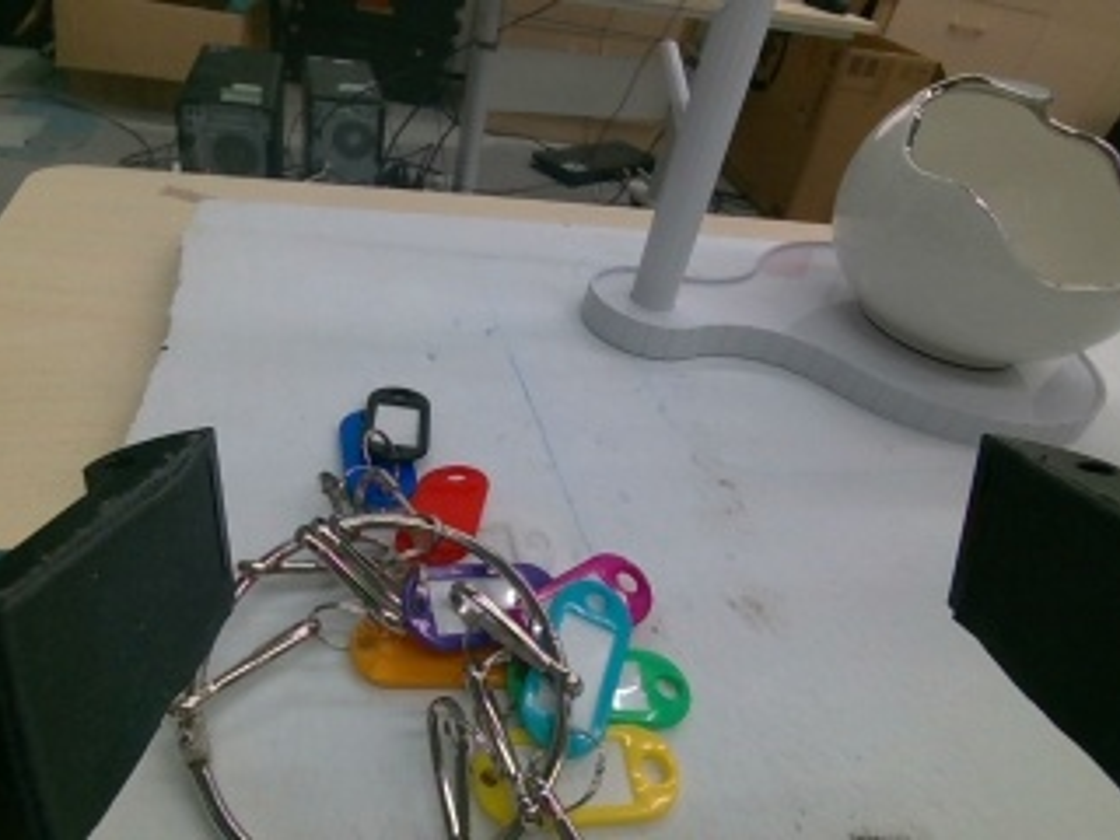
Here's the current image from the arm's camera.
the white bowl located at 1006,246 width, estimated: 12.7 centimeters
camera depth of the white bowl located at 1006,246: 28.9 centimeters
